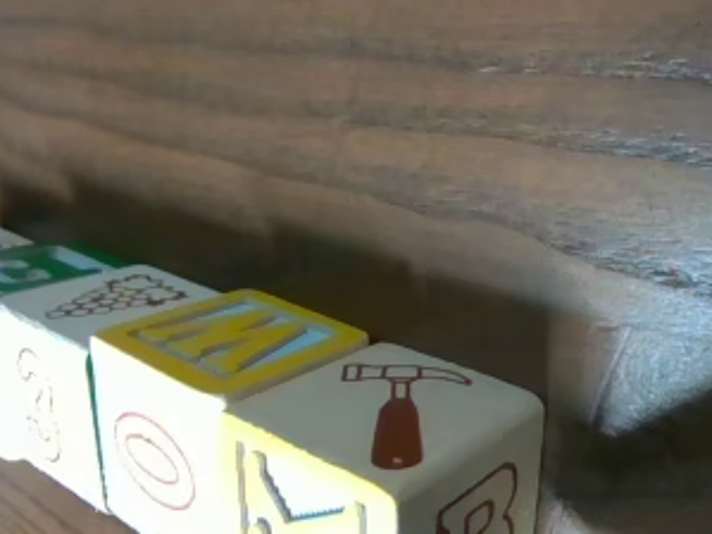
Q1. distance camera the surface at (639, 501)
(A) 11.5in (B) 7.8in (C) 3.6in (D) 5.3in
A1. (C)

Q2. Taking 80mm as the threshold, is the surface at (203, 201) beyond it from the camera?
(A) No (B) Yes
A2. (B)

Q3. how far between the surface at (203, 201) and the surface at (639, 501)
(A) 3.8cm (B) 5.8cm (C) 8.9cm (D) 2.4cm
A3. (C)

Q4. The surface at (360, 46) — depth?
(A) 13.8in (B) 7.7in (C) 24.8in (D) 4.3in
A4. (D)

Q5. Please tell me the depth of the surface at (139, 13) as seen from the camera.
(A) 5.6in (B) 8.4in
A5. (A)

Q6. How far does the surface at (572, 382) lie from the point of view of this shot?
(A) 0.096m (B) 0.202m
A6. (A)

